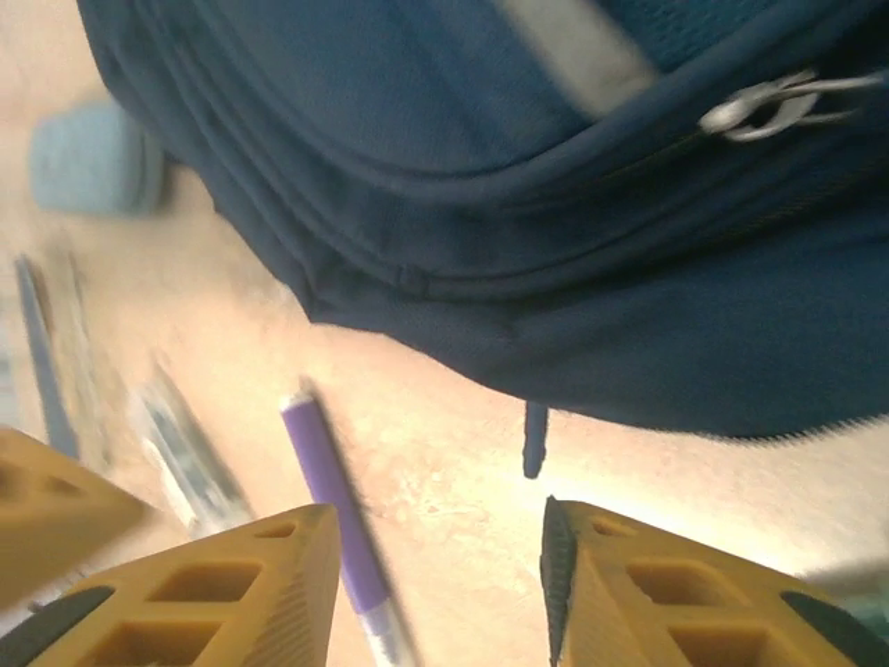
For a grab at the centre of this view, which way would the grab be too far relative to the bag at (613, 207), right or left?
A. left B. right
A
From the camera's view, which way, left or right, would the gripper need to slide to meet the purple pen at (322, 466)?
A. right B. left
B
